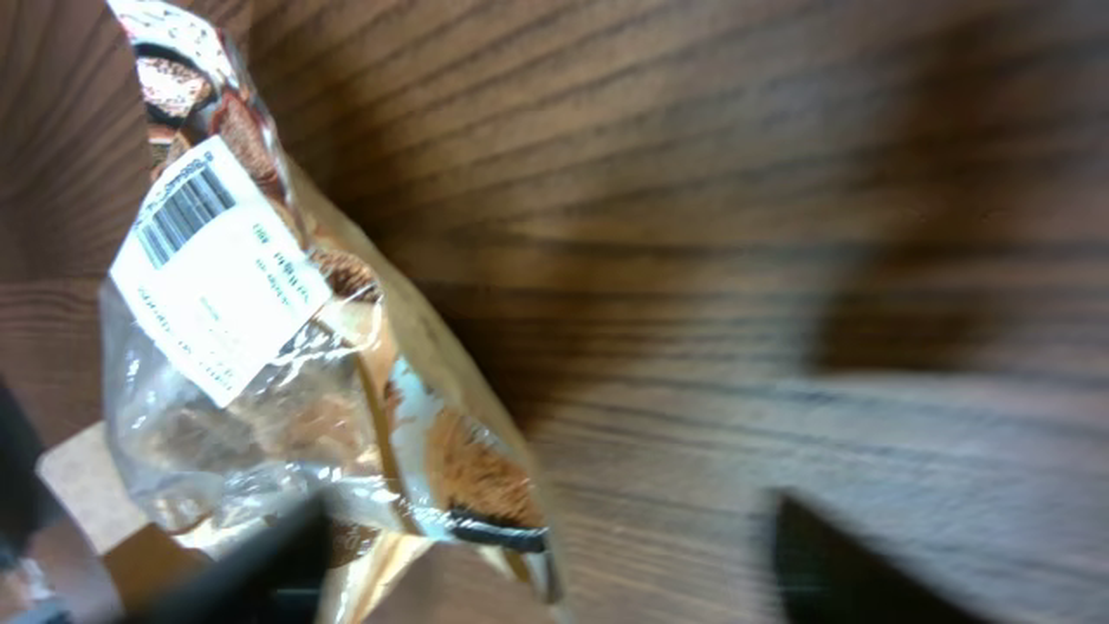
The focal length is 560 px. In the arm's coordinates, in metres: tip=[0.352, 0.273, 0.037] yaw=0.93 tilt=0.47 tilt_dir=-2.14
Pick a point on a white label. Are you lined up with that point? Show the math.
White label: pixel (217, 278)
Spot straight below the gripper: (637, 384)
Gap right in the image ≈ -0.075 m
Gap up in the image ≈ 0.029 m
Image right, in the arm's axes = (cos(yaw), sin(yaw)) = (cos(0.93), sin(0.93)) = (0.598, 0.802)
Image up, in the arm's axes = (-sin(yaw), cos(yaw)) = (-0.802, 0.598)
Move = gap right * image right + gap up * image up = -0.075 * (0.598, 0.802) + 0.029 * (-0.802, 0.598) = (-0.068, -0.043) m
Target = tip + move = (0.352, 0.273) + (-0.068, -0.043) = (0.284, 0.230) m
Length of the move = sqrt((-0.068)^2 + (-0.043)^2) = 0.080 m
Lined up (within 0.02 m)? 0.080 >= 0.02, so no
